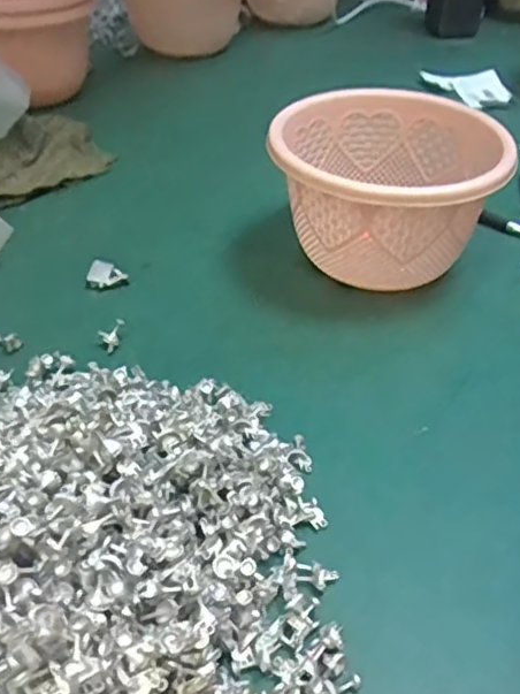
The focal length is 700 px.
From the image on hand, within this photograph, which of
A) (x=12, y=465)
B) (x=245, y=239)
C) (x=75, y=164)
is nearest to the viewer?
(x=12, y=465)

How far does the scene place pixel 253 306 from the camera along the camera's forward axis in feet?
1.407

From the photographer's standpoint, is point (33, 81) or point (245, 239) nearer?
point (245, 239)

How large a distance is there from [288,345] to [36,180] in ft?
0.808

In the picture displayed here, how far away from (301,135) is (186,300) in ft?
0.431

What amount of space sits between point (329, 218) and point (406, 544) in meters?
0.192

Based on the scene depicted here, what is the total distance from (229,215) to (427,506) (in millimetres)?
271

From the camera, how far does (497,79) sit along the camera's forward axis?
67.0 cm

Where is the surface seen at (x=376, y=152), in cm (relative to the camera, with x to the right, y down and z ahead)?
(8.2, -13.6, 48.6)

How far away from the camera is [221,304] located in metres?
0.433

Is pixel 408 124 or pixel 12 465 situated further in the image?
pixel 408 124

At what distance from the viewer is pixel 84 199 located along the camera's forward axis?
20.80 inches

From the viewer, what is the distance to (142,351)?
39.8 centimetres

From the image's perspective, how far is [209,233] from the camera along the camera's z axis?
1.626 feet

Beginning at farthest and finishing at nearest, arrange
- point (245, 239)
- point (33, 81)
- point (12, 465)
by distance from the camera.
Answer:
point (33, 81) > point (245, 239) > point (12, 465)

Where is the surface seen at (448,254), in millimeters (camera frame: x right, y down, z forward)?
(114, -56, 416)

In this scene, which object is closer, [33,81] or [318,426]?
[318,426]

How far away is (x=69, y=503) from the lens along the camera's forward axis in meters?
0.249

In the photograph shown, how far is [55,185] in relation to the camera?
0.530 meters

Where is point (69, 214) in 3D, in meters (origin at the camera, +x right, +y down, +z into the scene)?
(-0.135, -0.094, 0.511)

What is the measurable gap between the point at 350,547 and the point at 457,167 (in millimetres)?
280

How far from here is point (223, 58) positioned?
768 mm

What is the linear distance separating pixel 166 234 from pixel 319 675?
0.331 m
